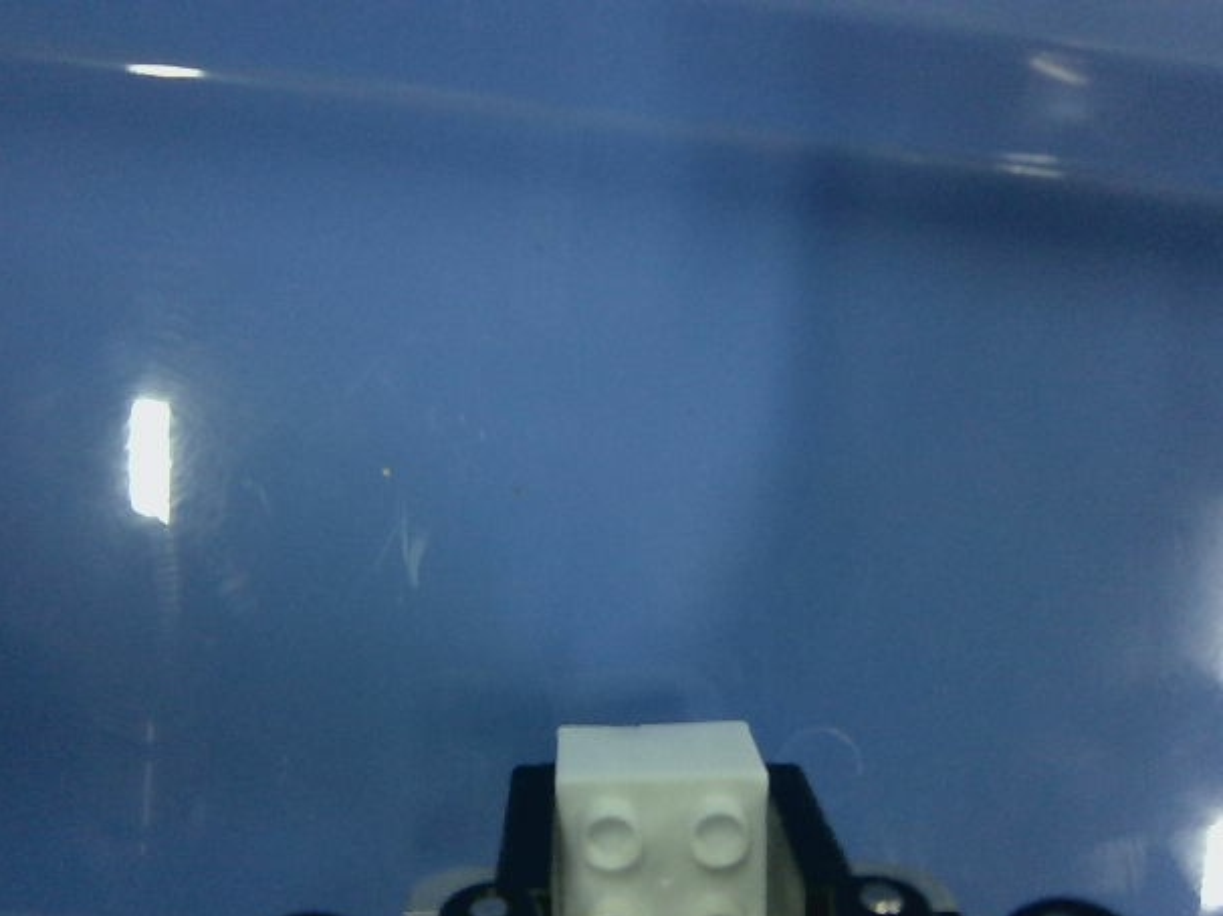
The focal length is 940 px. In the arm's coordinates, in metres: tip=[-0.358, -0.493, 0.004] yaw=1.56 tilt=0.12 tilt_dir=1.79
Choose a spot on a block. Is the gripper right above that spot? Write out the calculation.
Block: at (660, 806)
Where the gripper would land: (655, 823)
Error right in the image ≈ -0.002 m
Error up in the image ≈ 0.011 m
Image right, in the arm's axes = (cos(yaw), sin(yaw)) = (cos(1.56), sin(1.56)) = (0.011, 1.000)
Image up, in the arm's axes = (-sin(yaw), cos(yaw)) = (-1.000, 0.011)
Move = error right × image right + error up × image up = -0.002 × (0.011, 1.000) + 0.011 × (-1.000, 0.011) = (-0.011, -0.002) m
Goal = tip + move = (-0.358, -0.493) + (-0.011, -0.002) = (-0.369, -0.495) m
Length of the move = √((-0.011)² + (-0.002)²) = 0.011 m
Lined up (within 0.02 m)? 0.011 < 0.02, so yes
